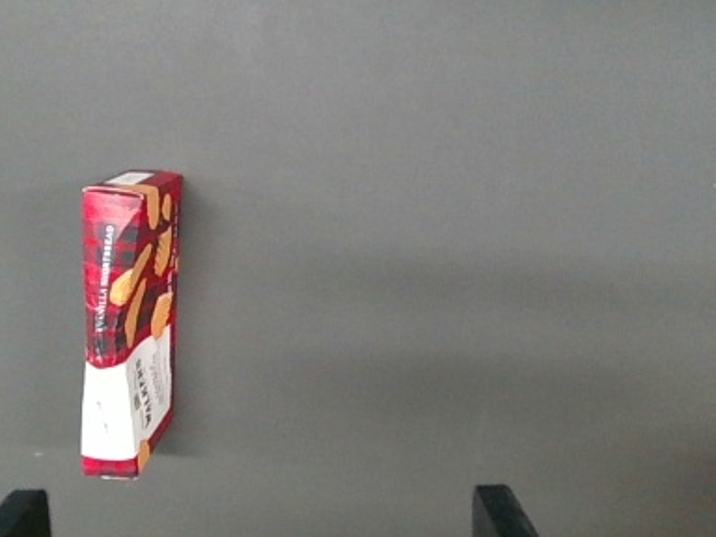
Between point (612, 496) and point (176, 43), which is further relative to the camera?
point (612, 496)

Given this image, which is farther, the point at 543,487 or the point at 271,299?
the point at 543,487

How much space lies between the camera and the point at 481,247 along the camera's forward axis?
0.550 meters

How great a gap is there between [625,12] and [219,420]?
0.427m

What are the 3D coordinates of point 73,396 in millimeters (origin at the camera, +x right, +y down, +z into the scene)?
(-233, 105, 577)

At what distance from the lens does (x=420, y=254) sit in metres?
0.549

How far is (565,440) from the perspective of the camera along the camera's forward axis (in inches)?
23.60

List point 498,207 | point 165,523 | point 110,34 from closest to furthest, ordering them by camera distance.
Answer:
point 110,34
point 498,207
point 165,523

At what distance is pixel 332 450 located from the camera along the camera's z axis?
59.0 centimetres

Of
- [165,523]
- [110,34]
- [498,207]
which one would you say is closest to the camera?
[110,34]

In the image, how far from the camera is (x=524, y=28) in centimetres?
51.0

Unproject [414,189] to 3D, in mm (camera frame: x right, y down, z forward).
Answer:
(41, -58, 535)

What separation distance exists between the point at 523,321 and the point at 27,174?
1.277ft

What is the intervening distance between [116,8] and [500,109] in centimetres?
28.0

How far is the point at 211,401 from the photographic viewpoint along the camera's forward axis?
1.880ft

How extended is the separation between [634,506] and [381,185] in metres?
0.347

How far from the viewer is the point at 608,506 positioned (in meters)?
0.618

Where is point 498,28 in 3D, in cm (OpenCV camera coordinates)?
(9.7, -16.7, 50.9)

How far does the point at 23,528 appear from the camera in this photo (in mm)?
123

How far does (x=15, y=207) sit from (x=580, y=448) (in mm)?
481

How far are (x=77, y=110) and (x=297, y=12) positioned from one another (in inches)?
6.78

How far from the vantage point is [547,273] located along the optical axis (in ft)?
1.832

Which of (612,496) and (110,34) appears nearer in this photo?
(110,34)
